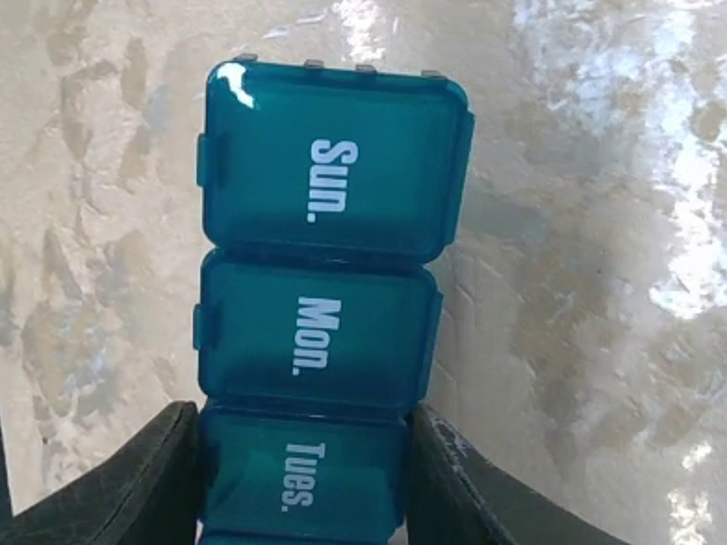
Measure the spot at pixel (x=709, y=262) to the spot at pixel (x=334, y=523), straight line. Report lengths in inches. Use a full sentence. The distance separating the spot at pixel (x=709, y=262) and the spot at pixel (x=334, y=523) is roughly 4.1 inches.
Measure the spot at pixel (x=555, y=197) to the spot at pixel (x=440, y=401), straight line. Report lengths in inches. Use a full sentence. The distance separating the spot at pixel (x=555, y=197) and the spot at pixel (x=440, y=401) is roughly 2.3 inches.
Measure the spot at pixel (x=670, y=529) to the spot at pixel (x=564, y=134), straight line. Report lengths in inches. Use a full sentence. The distance separating the spot at pixel (x=670, y=529) and the spot at pixel (x=564, y=134) is roughly 3.9 inches.
